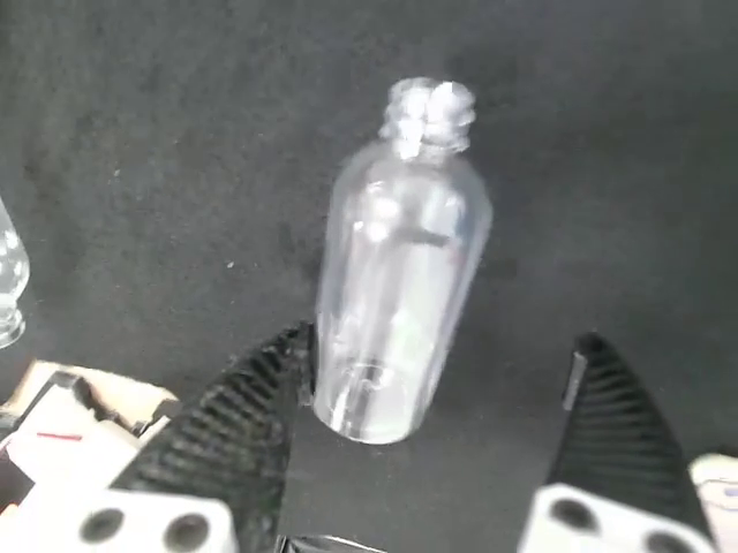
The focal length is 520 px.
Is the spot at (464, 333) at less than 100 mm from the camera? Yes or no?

no

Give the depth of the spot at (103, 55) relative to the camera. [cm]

Depth: 16.0 cm.

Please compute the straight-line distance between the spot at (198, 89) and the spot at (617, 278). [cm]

Somewhere around 14.7 cm.

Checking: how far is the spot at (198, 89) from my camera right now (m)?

Around 0.161 m.

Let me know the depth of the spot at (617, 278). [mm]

173 mm or so.

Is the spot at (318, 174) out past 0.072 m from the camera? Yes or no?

yes

